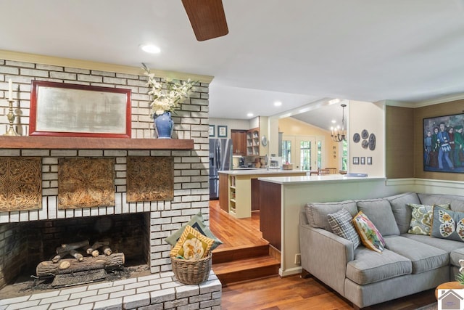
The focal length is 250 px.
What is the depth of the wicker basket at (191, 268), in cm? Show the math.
Edges: (172, 268), (211, 268)
Physical size ≈ 33.4 cm
Size in pixels = 211 − 172 = 39 px
Distance = focal length × physical size / size in pixels = 250 × 33.4 / 39 = 214.1 cm
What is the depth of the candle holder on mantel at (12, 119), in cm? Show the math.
Edges: (12, 99), (11, 135)
Physical size ≈ 28.3 cm
Size in pixels = √((12 − 11)² + (135 − 99)²) = 36 px
Distance = focal length × physical size / size in pixels = 250 × 28.3 / 36 = 196.5 cm
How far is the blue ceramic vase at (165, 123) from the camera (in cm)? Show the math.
Edges: (165, 111), (165, 138)
Physical size ≈ 24.7 cm
Size in pixels = 138 − 111 = 27 px
Distance = focal length × physical size / size in pixels = 250 × 24.7 / 27 = 228.7 cm
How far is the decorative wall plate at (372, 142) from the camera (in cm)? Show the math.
Edges: (372, 133), (372, 150)
Physical size ≈ 27.2 cm
Size in pixels = 150 − 133 = 17 px
Distance = focal length × physical size / size in pixels = 250 × 27.2 / 17 = 400.0 cm
